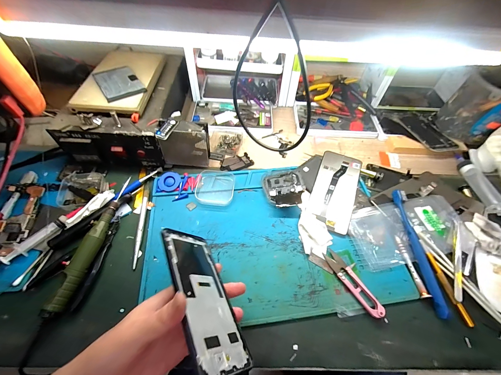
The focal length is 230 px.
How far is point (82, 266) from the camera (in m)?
0.311
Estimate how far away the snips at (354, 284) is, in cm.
32.3
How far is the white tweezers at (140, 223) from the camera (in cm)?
36.6
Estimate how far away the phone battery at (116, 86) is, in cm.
39.6
